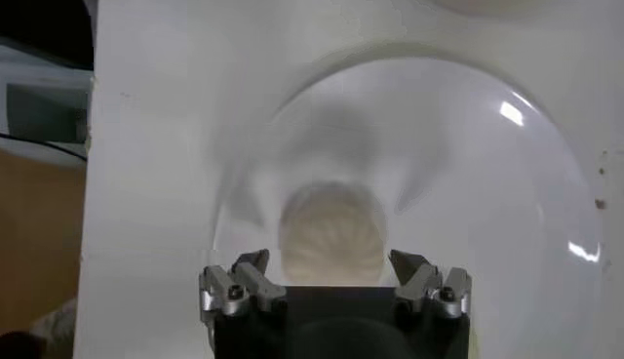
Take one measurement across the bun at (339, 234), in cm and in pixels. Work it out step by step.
Actual size ≈ 8.8 cm
Opposite edges: (278, 234), (386, 234)
Size in pixels = 386 − 278 = 108 px
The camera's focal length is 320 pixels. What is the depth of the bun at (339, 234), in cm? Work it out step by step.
Depth = focal length × actual size / size in pixels = 320 × 8.8 / 108 = 26.1 cm
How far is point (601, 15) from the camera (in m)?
0.283
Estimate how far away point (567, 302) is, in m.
0.260
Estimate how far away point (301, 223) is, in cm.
25.2
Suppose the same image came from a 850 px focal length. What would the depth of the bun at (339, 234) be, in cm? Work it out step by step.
Depth = focal length × actual size / size in pixels = 850 × 8.8 / 108 = 69.3 cm
